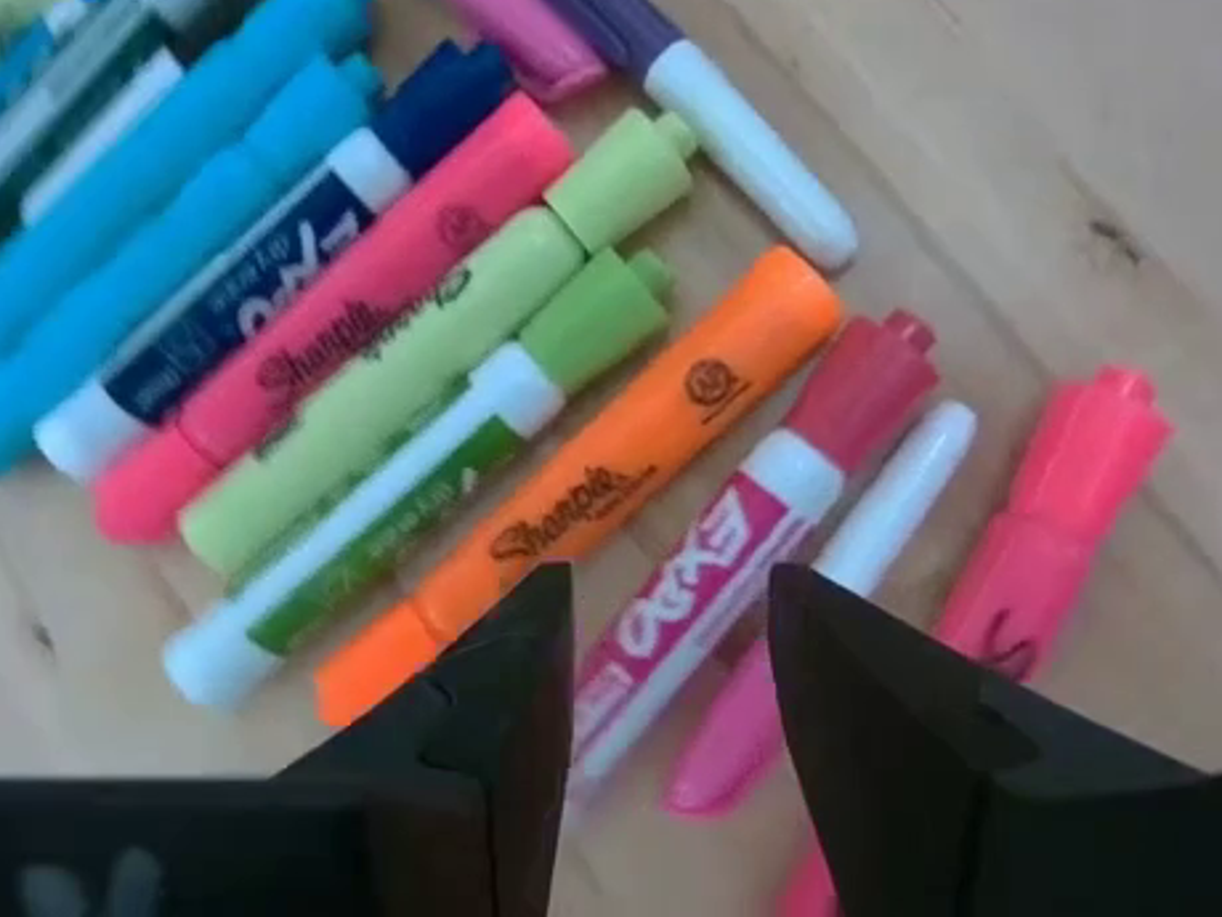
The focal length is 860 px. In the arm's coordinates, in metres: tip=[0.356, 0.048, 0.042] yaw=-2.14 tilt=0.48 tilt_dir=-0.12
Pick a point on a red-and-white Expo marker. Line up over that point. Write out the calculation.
Red-and-white Expo marker: pixel (694, 586)
Where the gripper would land: (700, 565)
Error right in the image ≈ -0.001 m
Error up in the image ≈ -0.003 m
Image right, in the arm's axes = (cos(yaw), sin(yaw)) = (cos(-2.14), sin(-2.14)) = (-0.539, -0.842)
Image up, in the arm's axes = (-sin(yaw), cos(yaw)) = (0.842, -0.539)
Move = error right × image right + error up × image up = -0.001 × (-0.539, -0.842) + (-0.003) × (0.842, -0.539) = (-0.002, 0.002) m
Goal = tip + move = (0.356, 0.048) + (-0.002, 0.002) = (0.354, 0.050) m
Length of the move = √((-0.002)² + 0.002²) = 0.003 m
Lined up already (within 0.02 m)? 0.003 < 0.02, so yes
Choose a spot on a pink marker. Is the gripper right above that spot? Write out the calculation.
Pink marker: pixel (1063, 493)
Where the gripper would land: (700, 565)
Error right in the image ≈ 0.058 m
Error up in the image ≈ 0.012 m
Image right, in the arm's axes = (cos(yaw), sin(yaw)) = (cos(-2.14), sin(-2.14)) = (-0.539, -0.842)
Image up, in the arm's axes = (-sin(yaw), cos(yaw)) = (0.842, -0.539)
Move = error right × image right + error up × image up = 0.058 × (-0.539, -0.842) + 0.012 × (0.842, -0.539) = (-0.021, -0.055) m
Goal = tip + move = (0.356, 0.048) + (-0.021, -0.055) = (0.335, -0.007) m
Length of the move = √((-0.021)² + (-0.055)²) = 0.059 m
Lined up (within 0.02 m)? 0.059 ≥ 0.02, so no
